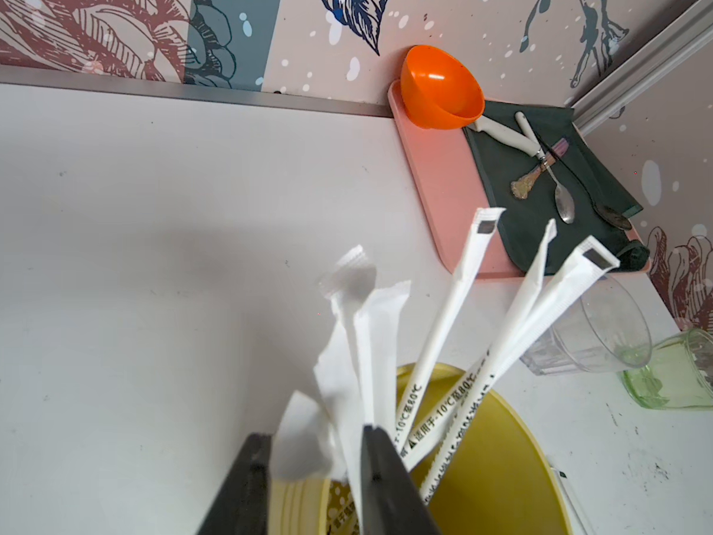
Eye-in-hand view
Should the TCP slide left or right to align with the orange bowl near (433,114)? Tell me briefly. Looks like right.
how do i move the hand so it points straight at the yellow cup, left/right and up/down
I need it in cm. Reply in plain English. 8.6 cm right and 11.5 cm down to line up with the yellow cup.
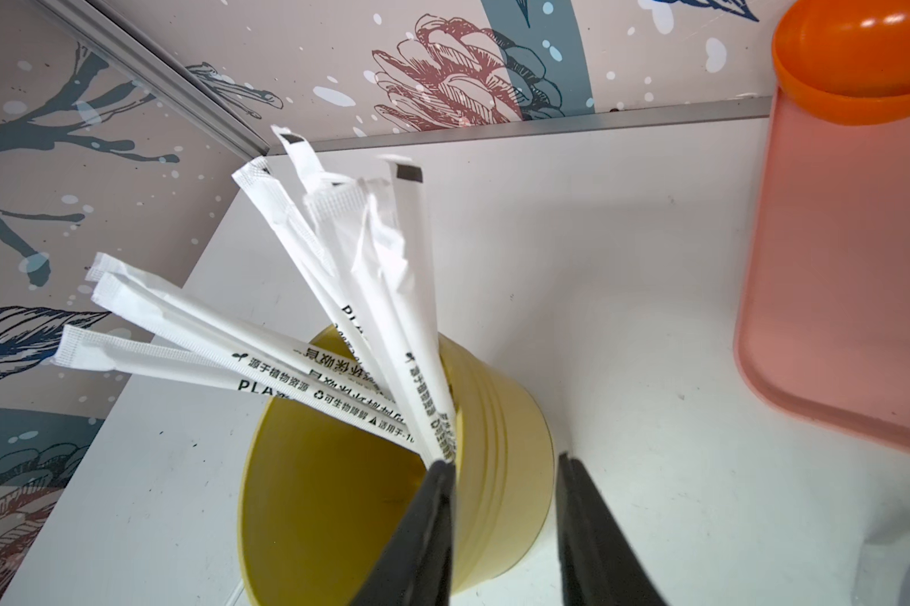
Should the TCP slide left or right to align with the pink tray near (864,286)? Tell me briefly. Looks like right.
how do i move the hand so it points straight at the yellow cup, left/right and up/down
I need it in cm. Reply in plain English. 9.0 cm left and 10.2 cm down to line up with the yellow cup.
